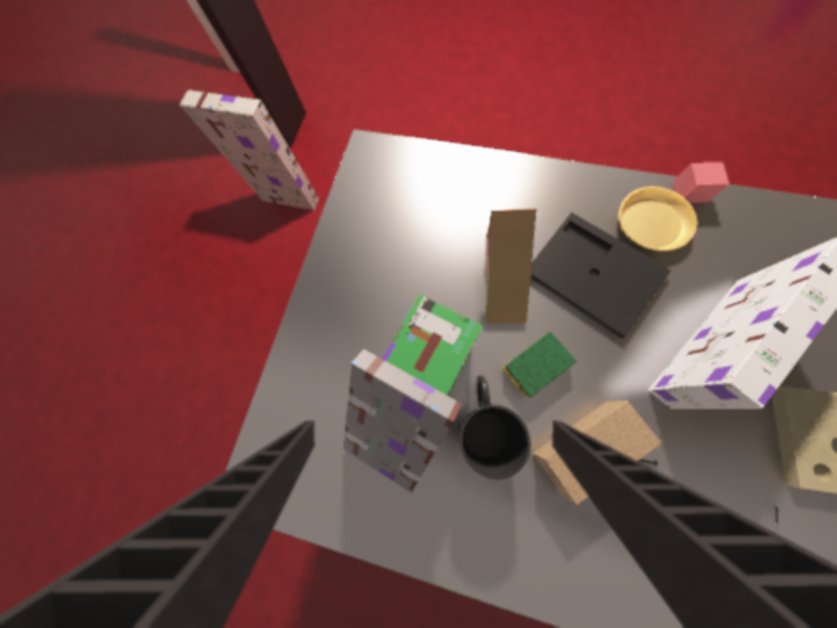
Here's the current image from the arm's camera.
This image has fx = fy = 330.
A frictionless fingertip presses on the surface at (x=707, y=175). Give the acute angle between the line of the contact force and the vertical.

1 degree

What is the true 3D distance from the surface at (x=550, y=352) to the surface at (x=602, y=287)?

142 mm

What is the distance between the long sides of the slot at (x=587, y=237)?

23 mm

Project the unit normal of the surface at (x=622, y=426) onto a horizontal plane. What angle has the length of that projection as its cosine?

90 degrees

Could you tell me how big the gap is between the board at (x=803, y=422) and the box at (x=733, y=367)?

79 mm

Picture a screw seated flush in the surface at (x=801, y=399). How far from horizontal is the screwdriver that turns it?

90 degrees

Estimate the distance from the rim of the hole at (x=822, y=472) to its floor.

11 mm

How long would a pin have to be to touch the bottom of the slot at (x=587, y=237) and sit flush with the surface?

10 mm

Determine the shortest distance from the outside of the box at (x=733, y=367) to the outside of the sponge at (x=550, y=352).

113 mm

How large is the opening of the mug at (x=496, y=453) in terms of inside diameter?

75 mm

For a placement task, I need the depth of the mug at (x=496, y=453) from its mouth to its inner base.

98 mm

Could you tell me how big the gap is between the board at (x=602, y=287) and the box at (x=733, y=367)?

71 mm

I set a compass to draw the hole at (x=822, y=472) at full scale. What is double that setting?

21 mm

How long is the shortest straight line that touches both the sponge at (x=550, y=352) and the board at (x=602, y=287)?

67 mm

